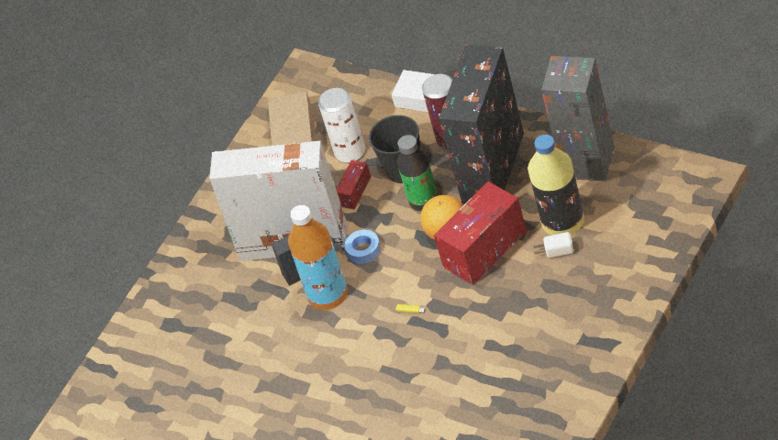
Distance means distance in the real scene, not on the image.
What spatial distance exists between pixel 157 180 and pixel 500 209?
1.378 m

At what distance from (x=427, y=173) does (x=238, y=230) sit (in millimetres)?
315

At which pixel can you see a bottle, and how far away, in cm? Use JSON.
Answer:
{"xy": [416, 173], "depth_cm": 499.8}

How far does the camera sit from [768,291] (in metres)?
5.674

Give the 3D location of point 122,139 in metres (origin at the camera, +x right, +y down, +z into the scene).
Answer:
(-0.531, -0.160, 6.239)

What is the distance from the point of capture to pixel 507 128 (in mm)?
5046

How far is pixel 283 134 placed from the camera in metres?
5.165

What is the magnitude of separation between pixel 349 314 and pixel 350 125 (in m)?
0.339

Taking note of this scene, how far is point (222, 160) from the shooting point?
494.0 cm

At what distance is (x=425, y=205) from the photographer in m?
4.995

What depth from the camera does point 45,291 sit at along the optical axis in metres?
6.019

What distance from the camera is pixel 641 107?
6021 mm

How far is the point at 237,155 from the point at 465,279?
0.411 metres

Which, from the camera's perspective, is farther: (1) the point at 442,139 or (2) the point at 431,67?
(2) the point at 431,67

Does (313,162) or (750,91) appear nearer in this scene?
(313,162)

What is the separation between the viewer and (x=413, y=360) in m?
4.872

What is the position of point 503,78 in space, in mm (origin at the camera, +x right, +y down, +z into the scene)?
(182, -226, 4996)
